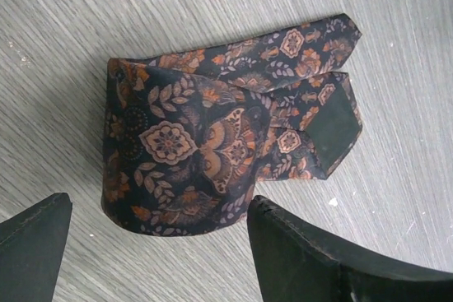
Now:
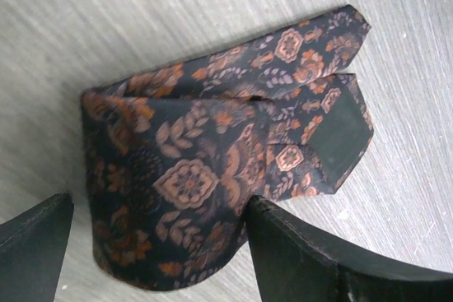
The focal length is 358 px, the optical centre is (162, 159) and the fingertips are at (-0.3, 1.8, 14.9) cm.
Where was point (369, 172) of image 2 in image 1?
[357, 165]
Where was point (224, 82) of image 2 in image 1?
[238, 69]
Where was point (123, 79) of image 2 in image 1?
[154, 56]
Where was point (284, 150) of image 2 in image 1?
[285, 133]
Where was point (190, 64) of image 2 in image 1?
[211, 50]
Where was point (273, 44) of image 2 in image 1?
[279, 40]
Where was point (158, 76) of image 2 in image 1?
[184, 58]
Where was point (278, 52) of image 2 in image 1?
[283, 48]
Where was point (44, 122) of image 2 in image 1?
[89, 85]
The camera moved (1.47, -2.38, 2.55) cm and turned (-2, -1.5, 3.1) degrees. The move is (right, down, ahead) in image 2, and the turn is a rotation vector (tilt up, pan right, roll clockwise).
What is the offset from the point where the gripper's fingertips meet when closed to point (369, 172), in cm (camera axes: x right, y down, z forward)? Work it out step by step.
In image 1: (357, 165)
Lens distortion: small
With the camera's turn undone = (357, 165) rotated by (2, 1.5, -3.1) degrees = (369, 142)
Parallax in y = 142 - 172 = -30 px
Pixels from centre = 142 - 159 = -17 px
Depth = (focal length × move down - pixels from centre × move ahead) / parallax = (358 × (-2.38) - (-17) × 2.55) / (-30) = (-852.04 - (-43.35)) / (-30) = -808.69 / (-30) = 27.0 cm
Right of the camera ≈ 15.8 cm
Down from the camera ≈ 0.9 cm
From the fingertips = (right, down, depth) - fingertips = (15.8, 0.9, 27.0) - (-0.3, 1.8, 14.9) = (16.1, -0.9, 12.1) cm
Between the fingers? no
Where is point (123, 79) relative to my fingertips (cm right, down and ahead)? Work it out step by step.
In image 1: (154, 56)
Lens distortion: small
With the camera's turn undone = (154, 56) rotated by (2, 1.5, -3.1) degrees = (157, 43)
Parallax in y = 43 - 79 = -36 px
Pixels from centre = 43 - 159 = -116 px
Depth = (focal length × move down - pixels from centre × move ahead) / parallax = (358 × (-2.38) - (-116) × 2.55) / (-36) = (-852.04 - (-295.8)) / (-36) = -556.24 / (-36) = 15.5 cm
Right of the camera = (x - centre x) × depth / focal length = (123 - 162) × 15.5 / 358 = -1.7 cm
Down from the camera = (y - centre y) × depth / focal length = (79 - 159) × 15.5 / 358 = -3.5 cm
From the fingertips = (right, down, depth) - fingertips = (-1.7, -3.5, 15.5) - (-0.3, 1.8, 14.9) = (-1.4, -5.3, 0.6) cm
Between the fingers? no
